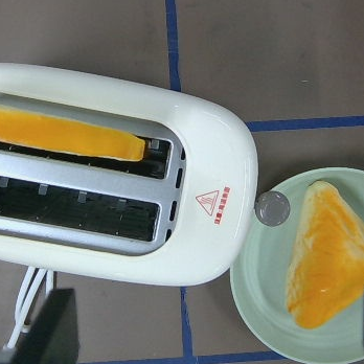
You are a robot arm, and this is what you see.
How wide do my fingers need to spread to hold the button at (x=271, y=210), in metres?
0.024 m.
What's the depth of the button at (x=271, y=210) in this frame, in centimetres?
33.5 cm.
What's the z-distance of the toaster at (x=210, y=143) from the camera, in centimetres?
31.3 cm.
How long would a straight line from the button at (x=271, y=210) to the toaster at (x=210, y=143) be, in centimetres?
6.7 cm.
